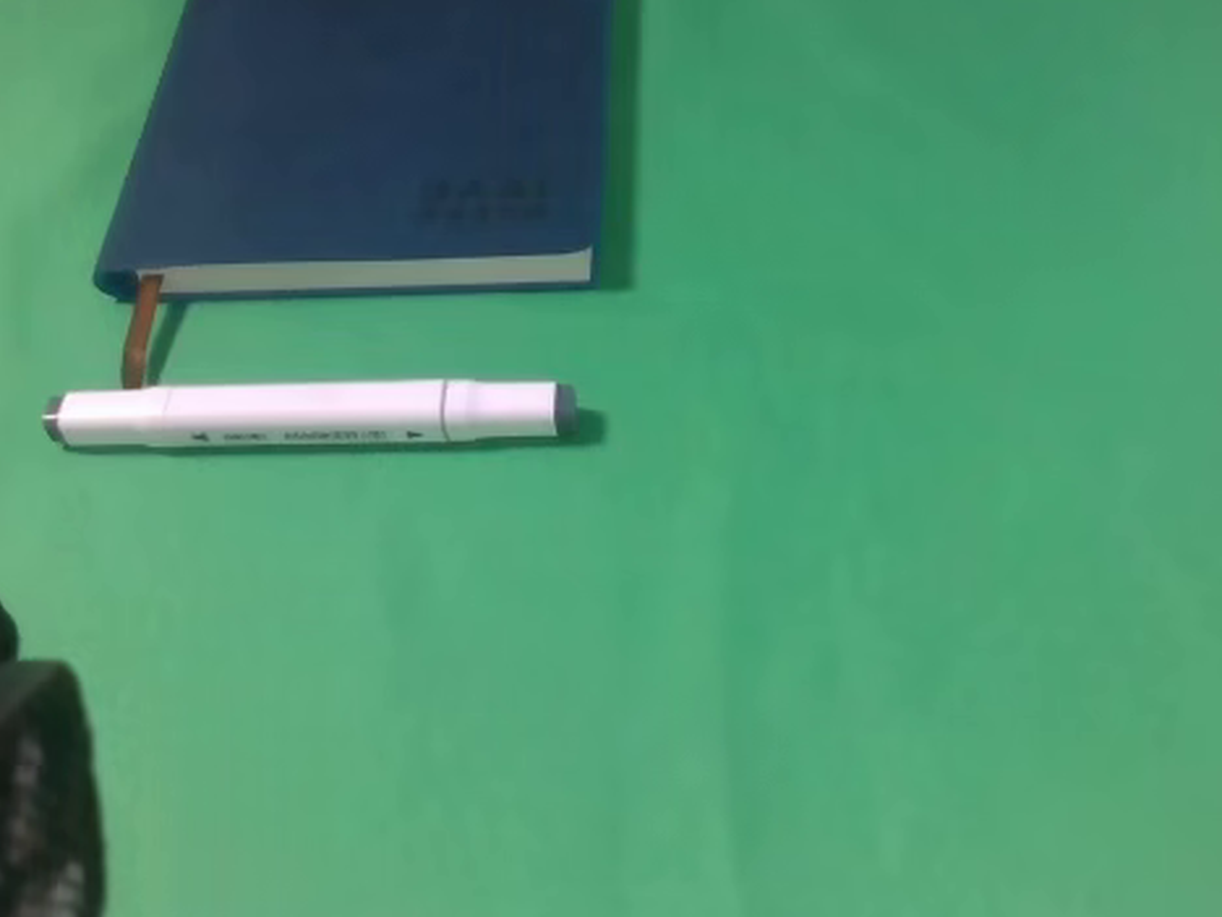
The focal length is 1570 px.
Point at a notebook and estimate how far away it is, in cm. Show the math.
Position in the image: (377, 116)
Edge pixels: (159, 83), (606, 69)
Apparent size = sqrt((606 - 159)^2 + (83 - 69)^2) = 447 px
Actual size: about 15.7 cm
Distance from the camera = focal length * actual size / apparent size = 1570 * 15.7 / 447 = 55.1 cm
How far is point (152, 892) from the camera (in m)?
0.373
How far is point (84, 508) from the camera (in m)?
0.450
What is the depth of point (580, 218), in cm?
49.1
